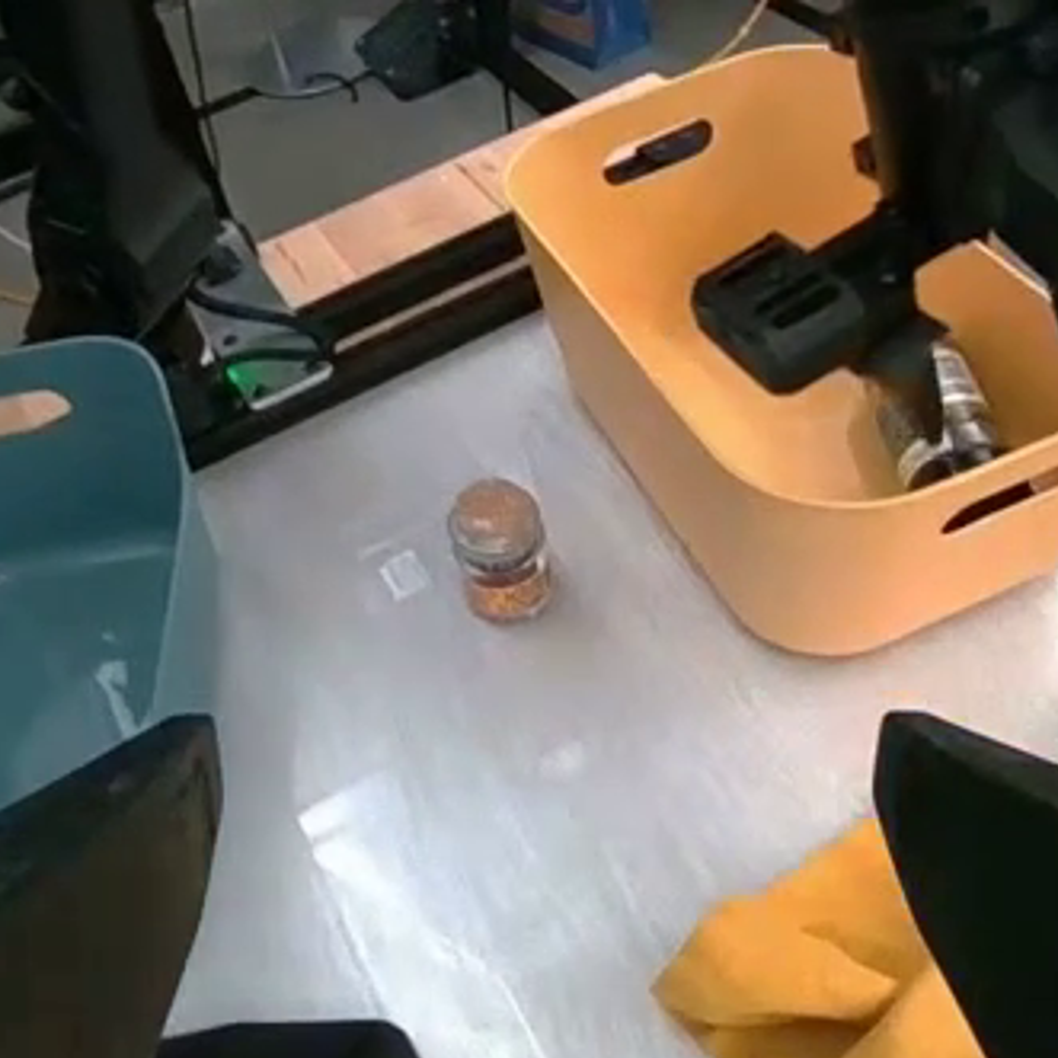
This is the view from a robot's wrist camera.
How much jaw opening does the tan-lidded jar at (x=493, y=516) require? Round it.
roughly 4 centimeters
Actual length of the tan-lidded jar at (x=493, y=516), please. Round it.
roughly 6 centimeters
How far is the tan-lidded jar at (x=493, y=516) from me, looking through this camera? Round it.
roughly 43 centimeters
